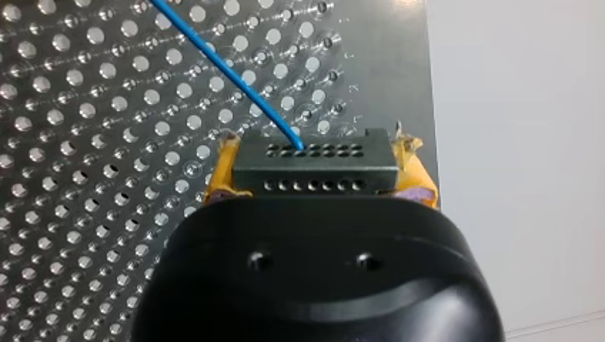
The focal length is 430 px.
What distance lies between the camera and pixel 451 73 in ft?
1.526

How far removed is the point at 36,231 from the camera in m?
0.288

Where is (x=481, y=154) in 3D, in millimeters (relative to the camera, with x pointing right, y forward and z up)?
(207, 494, 24)

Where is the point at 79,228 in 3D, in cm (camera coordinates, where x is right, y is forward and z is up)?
(-15.0, 29.0, -3.6)

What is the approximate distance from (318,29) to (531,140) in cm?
35.6

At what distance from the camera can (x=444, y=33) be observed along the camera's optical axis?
1.466 feet

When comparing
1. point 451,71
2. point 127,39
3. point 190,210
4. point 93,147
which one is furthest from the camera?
point 451,71

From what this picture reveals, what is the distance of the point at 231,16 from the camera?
0.250 m

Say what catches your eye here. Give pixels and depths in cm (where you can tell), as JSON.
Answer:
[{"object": "thin blue cable", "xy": [220, 60]}, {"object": "perforated metal table", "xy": [86, 143], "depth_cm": 27.0}, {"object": "dark grey connector block", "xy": [314, 151]}]

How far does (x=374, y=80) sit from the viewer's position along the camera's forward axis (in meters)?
0.270

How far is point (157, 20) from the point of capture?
0.247 metres

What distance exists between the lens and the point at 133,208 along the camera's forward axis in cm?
28.8

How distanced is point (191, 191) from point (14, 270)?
0.450ft

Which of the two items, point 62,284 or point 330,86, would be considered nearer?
point 330,86

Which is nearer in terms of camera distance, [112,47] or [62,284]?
[112,47]

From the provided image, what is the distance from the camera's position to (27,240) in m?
0.290

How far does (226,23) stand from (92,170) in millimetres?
127
